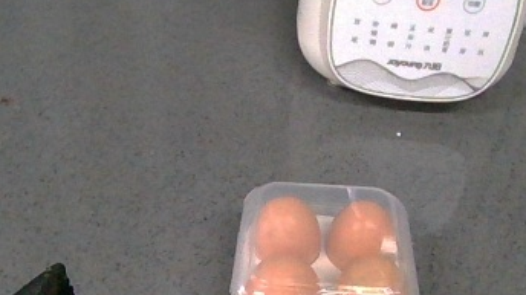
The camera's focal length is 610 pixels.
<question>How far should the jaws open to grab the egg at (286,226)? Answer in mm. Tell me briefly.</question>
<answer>The breadth of the egg at (286,226) is about 37 millimeters.</answer>
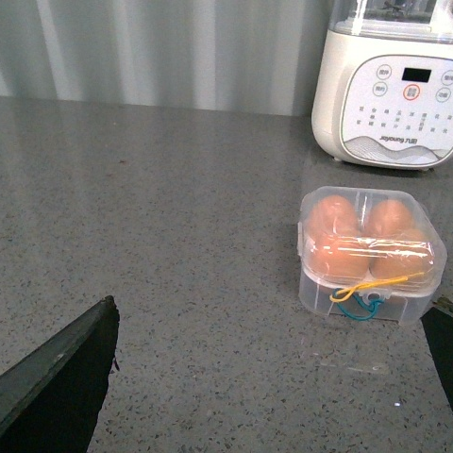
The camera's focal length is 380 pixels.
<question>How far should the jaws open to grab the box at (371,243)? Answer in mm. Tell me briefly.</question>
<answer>The breadth of the box at (371,243) is about 103 millimeters.</answer>
